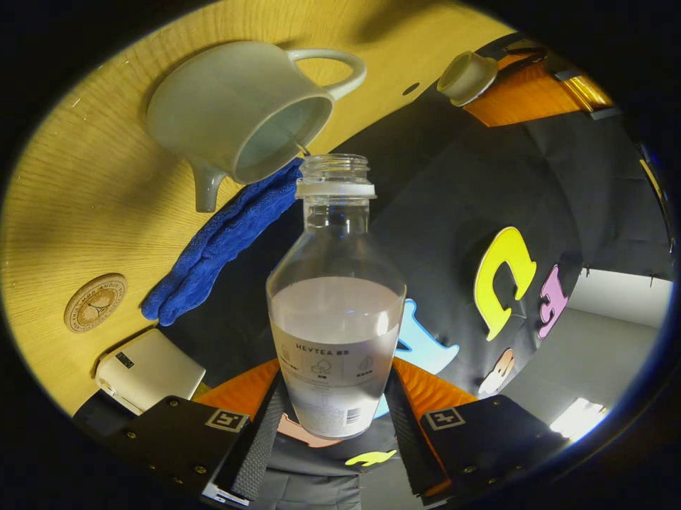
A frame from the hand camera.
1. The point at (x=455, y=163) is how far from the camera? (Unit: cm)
Looks like 47.8 centimeters.
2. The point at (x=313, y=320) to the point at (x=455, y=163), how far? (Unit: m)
Approximately 0.588 meters.
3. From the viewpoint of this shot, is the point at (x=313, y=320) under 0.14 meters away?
yes
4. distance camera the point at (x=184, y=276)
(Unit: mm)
Estimated at 272 millimeters.
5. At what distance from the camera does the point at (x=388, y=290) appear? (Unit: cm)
The camera is 8.0 centimeters from the point at (x=388, y=290).
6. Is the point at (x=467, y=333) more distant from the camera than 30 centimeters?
yes
